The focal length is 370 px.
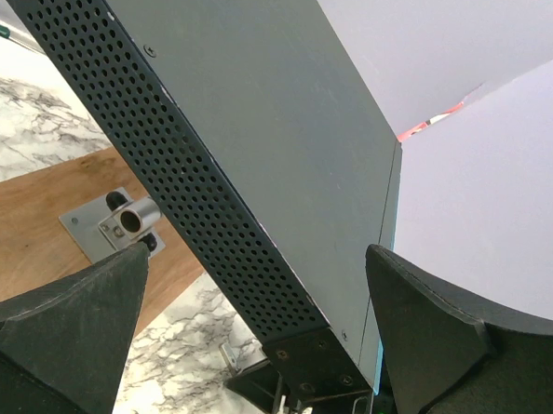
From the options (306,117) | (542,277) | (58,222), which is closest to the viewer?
(306,117)

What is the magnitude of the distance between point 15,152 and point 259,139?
366 millimetres

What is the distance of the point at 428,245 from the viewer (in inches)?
32.96

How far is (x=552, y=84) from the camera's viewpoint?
2.460 ft

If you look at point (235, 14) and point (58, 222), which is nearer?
point (235, 14)

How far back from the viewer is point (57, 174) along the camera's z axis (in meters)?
0.428

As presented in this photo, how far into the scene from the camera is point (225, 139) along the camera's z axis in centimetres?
16.7

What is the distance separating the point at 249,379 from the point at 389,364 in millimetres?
392

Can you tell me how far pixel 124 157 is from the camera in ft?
0.556

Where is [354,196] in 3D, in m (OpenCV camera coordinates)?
(0.059, -0.008, 0.280)

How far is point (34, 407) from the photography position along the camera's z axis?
78 mm

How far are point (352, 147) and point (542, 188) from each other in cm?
59.9

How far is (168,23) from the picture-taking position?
0.559 ft

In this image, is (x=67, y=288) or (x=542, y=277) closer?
(x=67, y=288)

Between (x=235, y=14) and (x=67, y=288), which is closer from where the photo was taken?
(x=67, y=288)

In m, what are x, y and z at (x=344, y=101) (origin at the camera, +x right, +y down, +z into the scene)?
(0.073, -0.112, 0.388)

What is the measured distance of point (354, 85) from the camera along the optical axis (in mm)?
463

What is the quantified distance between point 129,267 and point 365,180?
23.7 centimetres

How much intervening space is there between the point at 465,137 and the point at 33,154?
841 millimetres

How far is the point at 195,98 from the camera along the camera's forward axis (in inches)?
6.35

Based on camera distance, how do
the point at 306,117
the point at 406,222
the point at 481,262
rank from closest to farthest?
the point at 306,117
the point at 481,262
the point at 406,222

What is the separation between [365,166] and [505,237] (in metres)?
0.562

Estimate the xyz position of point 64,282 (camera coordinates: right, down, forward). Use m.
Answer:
(-0.060, 0.021, 0.101)
